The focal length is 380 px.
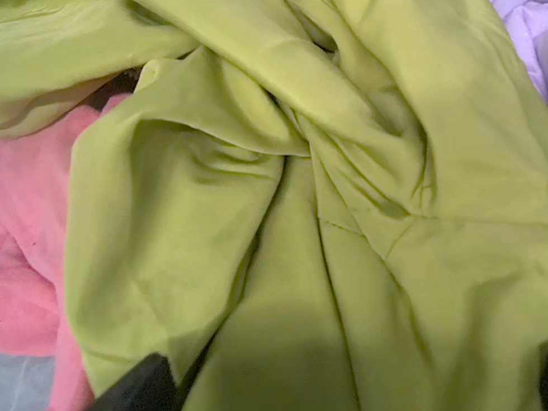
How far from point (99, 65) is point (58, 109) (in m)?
0.038

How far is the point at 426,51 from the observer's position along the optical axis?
11.2 centimetres

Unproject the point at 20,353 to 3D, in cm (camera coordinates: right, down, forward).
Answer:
(-10.9, 6.0, 20.7)

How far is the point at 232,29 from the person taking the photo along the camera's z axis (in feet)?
0.436

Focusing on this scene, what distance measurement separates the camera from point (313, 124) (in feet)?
0.419

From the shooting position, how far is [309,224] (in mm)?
129

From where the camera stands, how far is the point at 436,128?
10.6 cm

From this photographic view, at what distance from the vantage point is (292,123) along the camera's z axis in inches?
5.64

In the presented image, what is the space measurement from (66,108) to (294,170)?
109mm

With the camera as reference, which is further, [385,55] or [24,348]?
[24,348]

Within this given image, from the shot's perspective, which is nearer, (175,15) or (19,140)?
(175,15)

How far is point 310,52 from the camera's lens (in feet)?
0.432

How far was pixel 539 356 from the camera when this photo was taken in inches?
3.30

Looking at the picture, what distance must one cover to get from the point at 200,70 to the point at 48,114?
0.268ft

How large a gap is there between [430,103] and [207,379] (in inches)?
3.75

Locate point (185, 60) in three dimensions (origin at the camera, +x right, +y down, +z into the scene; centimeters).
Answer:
(-3.2, -5.2, 14.7)

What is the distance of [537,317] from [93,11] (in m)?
0.190

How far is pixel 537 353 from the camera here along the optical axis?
84 mm

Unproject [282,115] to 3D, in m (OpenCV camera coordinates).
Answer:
(0.005, -0.033, 0.143)

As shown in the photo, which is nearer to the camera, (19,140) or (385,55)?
(385,55)

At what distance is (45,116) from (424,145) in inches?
6.47
